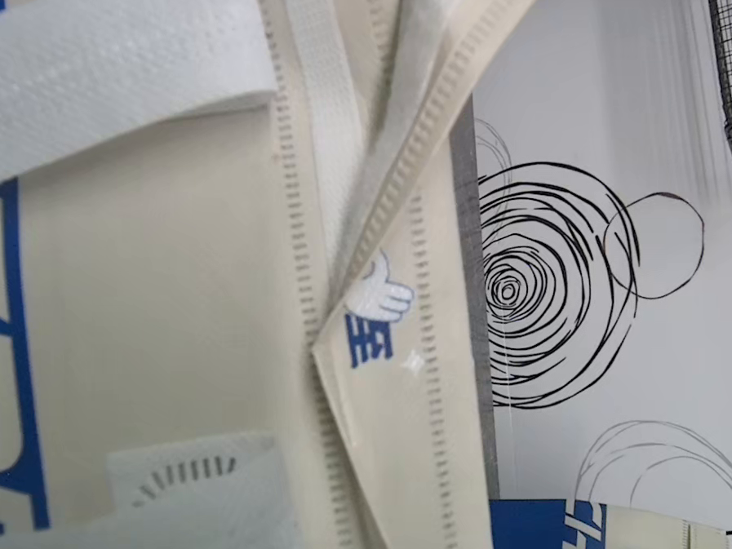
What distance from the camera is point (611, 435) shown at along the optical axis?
62.1 centimetres

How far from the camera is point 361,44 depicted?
9.6cm

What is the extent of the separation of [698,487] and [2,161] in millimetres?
667

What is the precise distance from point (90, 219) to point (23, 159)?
0.043ft

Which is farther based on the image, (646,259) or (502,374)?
(502,374)

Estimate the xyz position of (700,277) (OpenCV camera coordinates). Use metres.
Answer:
(0.384, 0.004, 0.595)

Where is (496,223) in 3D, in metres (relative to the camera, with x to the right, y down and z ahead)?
(0.187, -0.065, 0.766)

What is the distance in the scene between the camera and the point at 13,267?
9.7 centimetres

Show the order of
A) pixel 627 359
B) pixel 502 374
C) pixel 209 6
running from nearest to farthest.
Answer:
pixel 209 6, pixel 627 359, pixel 502 374

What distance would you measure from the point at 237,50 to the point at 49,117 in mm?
32

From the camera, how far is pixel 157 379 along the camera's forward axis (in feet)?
0.32

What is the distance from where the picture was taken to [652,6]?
692 millimetres

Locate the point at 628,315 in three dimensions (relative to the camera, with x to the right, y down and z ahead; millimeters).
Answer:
(321, 47, 636)

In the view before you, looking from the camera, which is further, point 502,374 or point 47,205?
point 502,374

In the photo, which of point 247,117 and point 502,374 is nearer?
point 247,117

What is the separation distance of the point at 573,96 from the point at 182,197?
741mm

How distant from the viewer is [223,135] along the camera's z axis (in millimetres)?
95

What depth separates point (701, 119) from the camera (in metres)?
0.63

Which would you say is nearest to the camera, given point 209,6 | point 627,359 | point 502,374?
point 209,6

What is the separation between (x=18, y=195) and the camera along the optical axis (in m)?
0.10

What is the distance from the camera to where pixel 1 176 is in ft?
0.32

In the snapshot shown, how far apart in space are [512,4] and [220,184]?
55 millimetres
